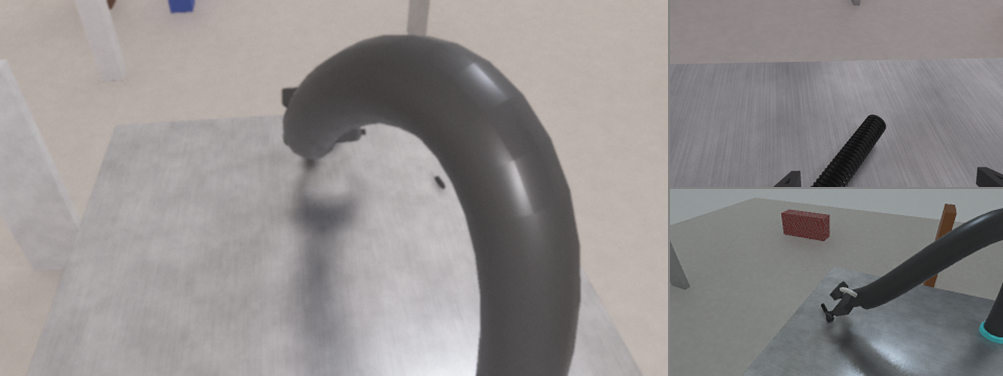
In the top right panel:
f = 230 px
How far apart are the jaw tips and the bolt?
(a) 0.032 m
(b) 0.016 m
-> (a)
